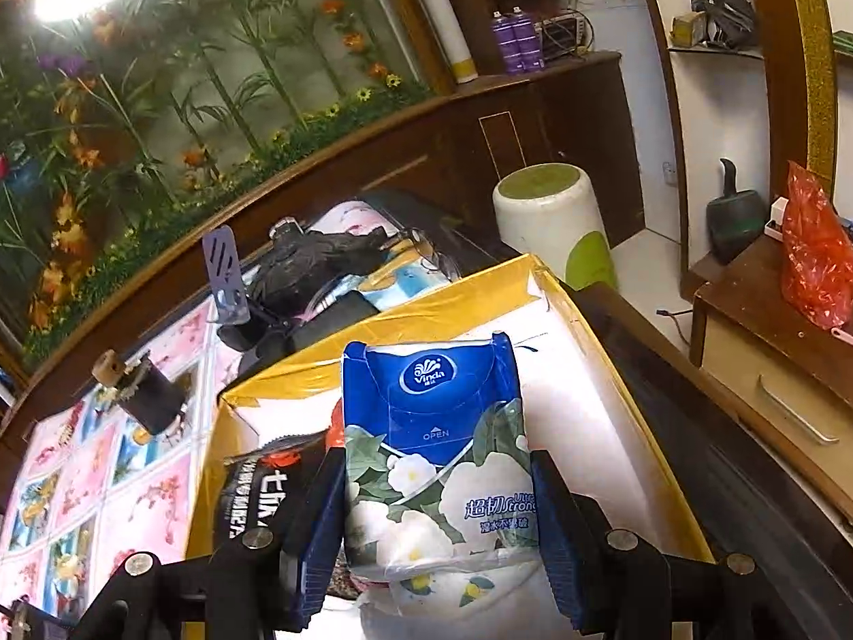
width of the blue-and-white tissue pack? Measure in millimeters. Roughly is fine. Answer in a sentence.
The width of the blue-and-white tissue pack is 50mm.
